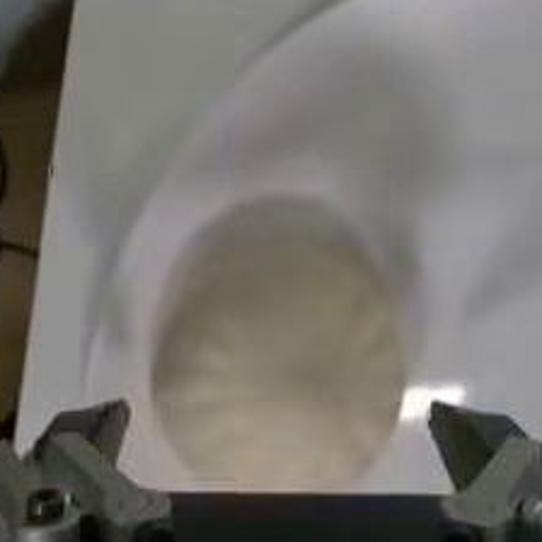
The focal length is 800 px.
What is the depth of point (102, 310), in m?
0.26
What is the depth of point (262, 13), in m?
0.28
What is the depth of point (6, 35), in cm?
85.9
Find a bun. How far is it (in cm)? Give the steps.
Position in the image: (279, 344)
Edge pixels: (153, 365), (402, 365)
Size in the image = 402 - 153 = 249 px
Real size ~ 7.5 cm
Distance from the camera = focal length * real size / size in the image = 800 * 7.5 / 249 = 24.1 cm
